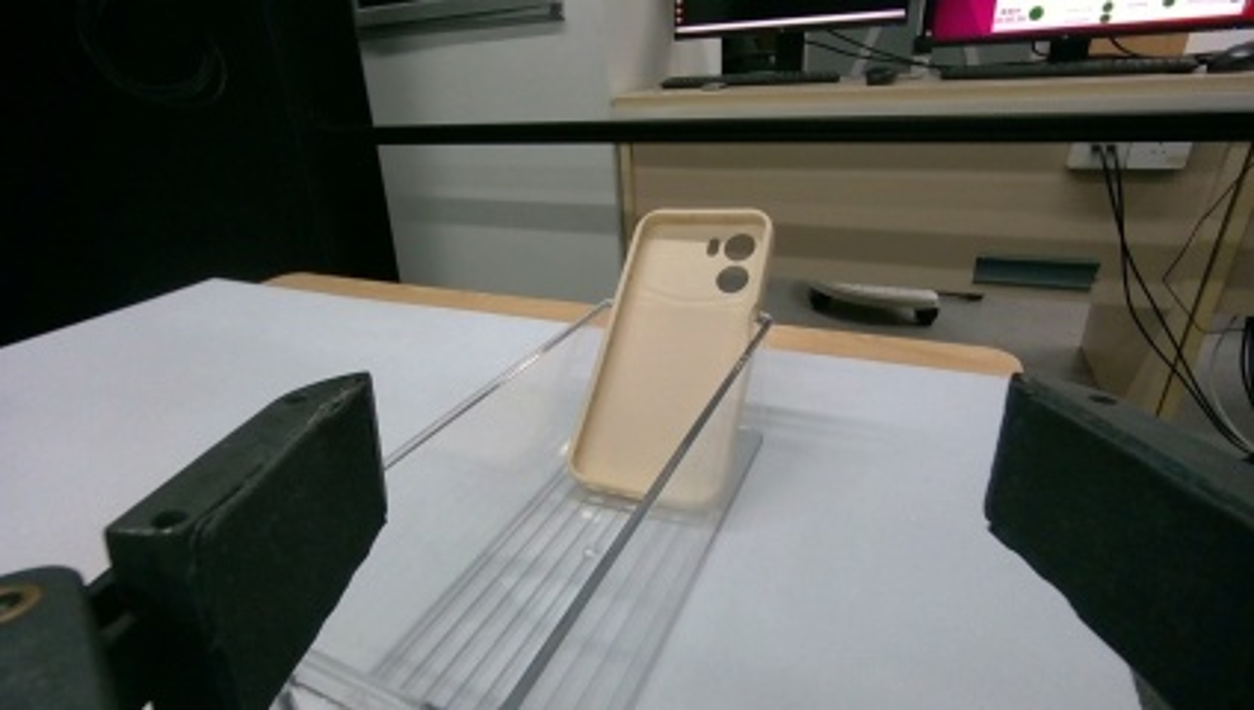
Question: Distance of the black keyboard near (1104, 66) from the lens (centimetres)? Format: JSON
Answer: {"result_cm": 125}

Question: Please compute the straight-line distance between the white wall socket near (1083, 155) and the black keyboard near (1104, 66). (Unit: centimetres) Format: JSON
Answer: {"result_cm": 24}

